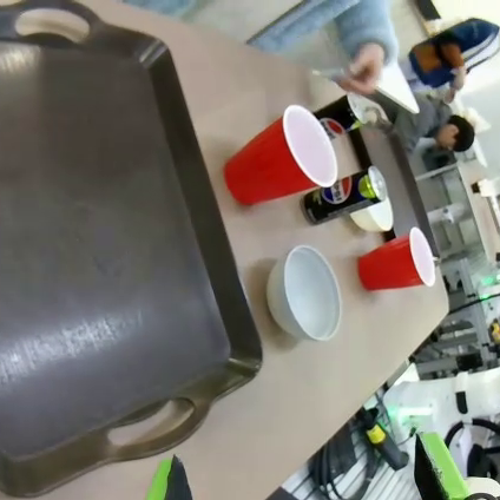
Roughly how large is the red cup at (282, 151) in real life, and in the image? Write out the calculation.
Real size ≈ 12.3 cm
Edges: (225, 165), (329, 141)
Size in the image = √((329 − 225)² + (165 − 141)²) = 107 px
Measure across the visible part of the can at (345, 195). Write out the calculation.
Real size ≈ 12.0 cm
Edges: (305, 213), (383, 180)
Size in the image = √((383 − 305)² + (213 − 180)²) = 85 px
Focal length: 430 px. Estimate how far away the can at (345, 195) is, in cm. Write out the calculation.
Distance from the camera = focal length × real size ÷ size in the image = 430 × 12.0 ÷ 85 = 60.7 cm
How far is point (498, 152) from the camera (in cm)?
355.5
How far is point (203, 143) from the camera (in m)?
0.457
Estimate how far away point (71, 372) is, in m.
0.280
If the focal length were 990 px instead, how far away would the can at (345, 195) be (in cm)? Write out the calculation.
Distance from the camera = focal length × real size ÷ size in the image = 990 × 12.0 ÷ 85 = 139.8 cm
